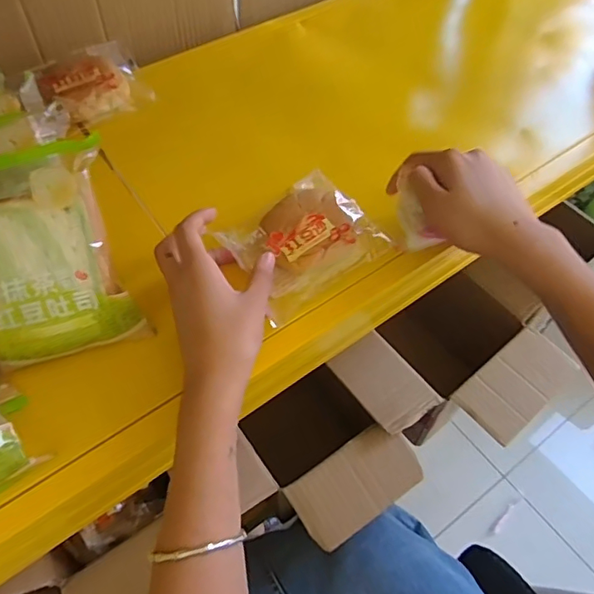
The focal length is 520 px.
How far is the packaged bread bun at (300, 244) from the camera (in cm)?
42.2
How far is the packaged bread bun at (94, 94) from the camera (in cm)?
53.7
